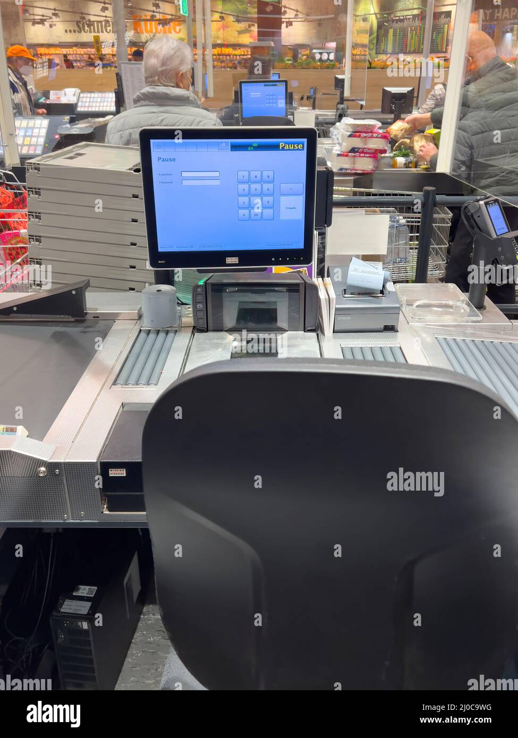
The pos monitor located at (228, 196) appears at a camera distance of 1.84 metres.
The real-world distance between the pos monitor located at (228, 196) and the roll of receipt paper located at (365, 277) is approximately 0.32 metres.
Between the roll of receipt paper located at (365, 277) and the point at (340, 423), the one that comes first in depth is the point at (340, 423).
Measured from the camera, the point at (270, 325) is 1.85 metres away.
Relative to the camera, the point at (431, 607) sits at a depth of 1.24 metres.
